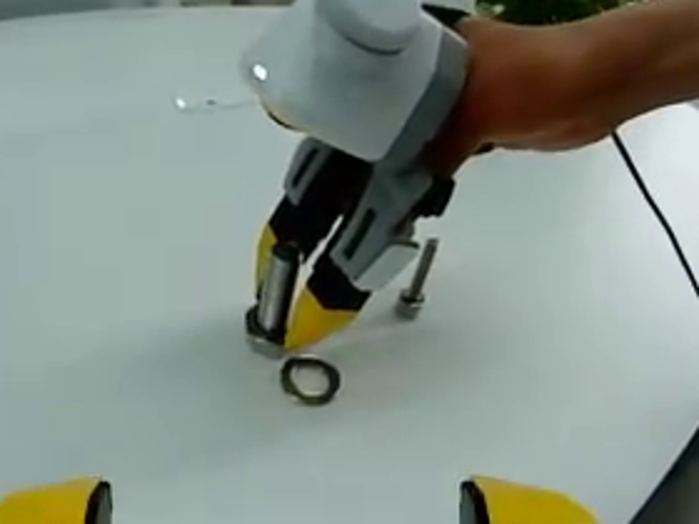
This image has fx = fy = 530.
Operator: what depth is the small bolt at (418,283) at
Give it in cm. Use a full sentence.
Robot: The z-distance from the camera to the small bolt at (418,283) is 36 cm.
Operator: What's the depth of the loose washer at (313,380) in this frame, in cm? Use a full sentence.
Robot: The camera is separated from the loose washer at (313,380) by 30 cm.
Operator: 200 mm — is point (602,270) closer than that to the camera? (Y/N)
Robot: N.
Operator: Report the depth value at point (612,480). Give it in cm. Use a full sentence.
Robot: Point (612,480) sits 29 cm from the camera.
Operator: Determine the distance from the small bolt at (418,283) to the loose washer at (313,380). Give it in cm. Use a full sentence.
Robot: The distance of the small bolt at (418,283) from the loose washer at (313,380) is about 11 cm.
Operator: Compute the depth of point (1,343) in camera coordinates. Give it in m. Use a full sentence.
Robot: The range from the camera to point (1,343) is 0.26 m.
